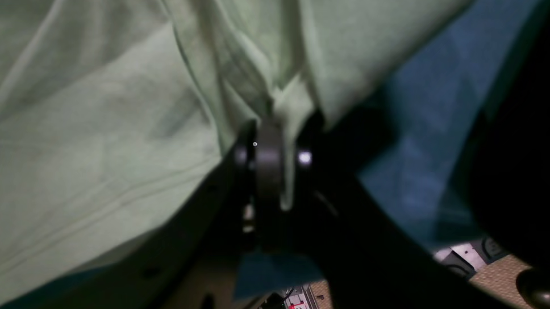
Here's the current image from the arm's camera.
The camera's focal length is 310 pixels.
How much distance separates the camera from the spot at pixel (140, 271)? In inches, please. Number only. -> 2.2
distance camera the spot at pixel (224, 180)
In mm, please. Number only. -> 84
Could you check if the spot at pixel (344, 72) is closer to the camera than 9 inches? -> Yes.
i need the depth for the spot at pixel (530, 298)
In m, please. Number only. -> 0.509
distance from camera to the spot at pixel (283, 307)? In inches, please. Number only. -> 31.5
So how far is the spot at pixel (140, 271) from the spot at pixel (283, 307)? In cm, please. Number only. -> 83.3
